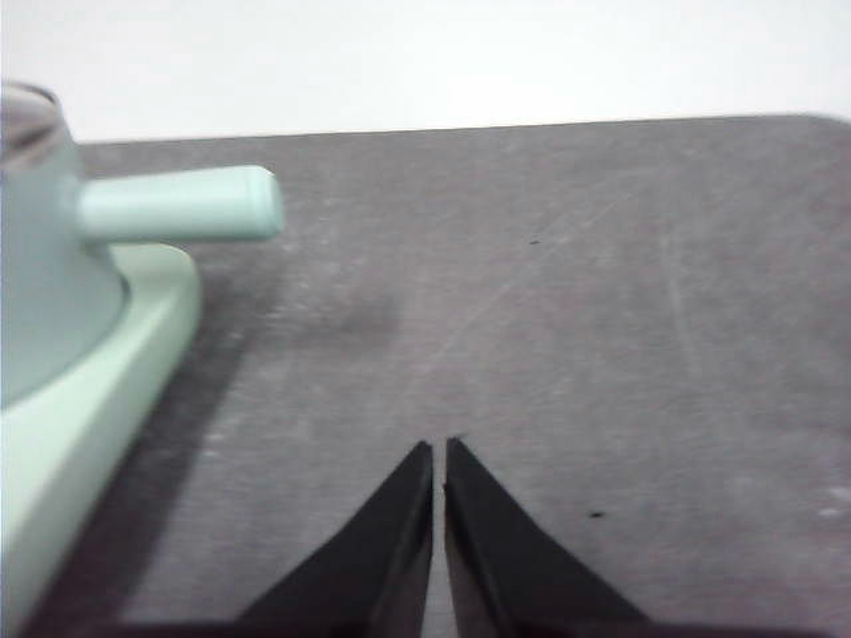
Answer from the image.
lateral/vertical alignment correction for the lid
Left 161 millimetres, then up 60 millimetres
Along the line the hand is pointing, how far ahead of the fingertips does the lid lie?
147 millimetres
